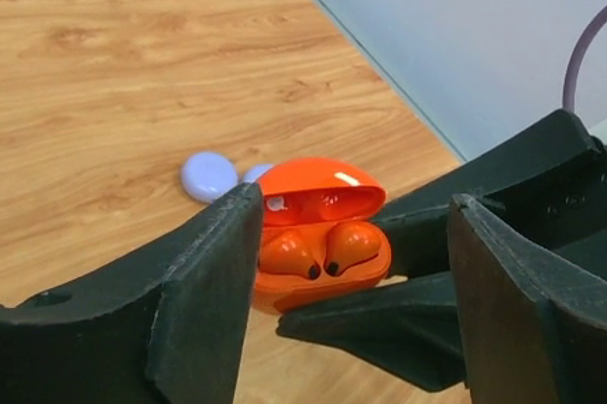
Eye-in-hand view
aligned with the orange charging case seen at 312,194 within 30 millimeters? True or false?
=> True
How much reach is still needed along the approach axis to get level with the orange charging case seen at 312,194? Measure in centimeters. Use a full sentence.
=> Measured along the approach axis, the fingertips are short of the orange charging case seen at 312,194 by 1.3 centimeters.
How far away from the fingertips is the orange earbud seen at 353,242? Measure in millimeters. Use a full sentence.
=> Measured from the fingertips, the orange earbud seen at 353,242 is 25 millimeters away.
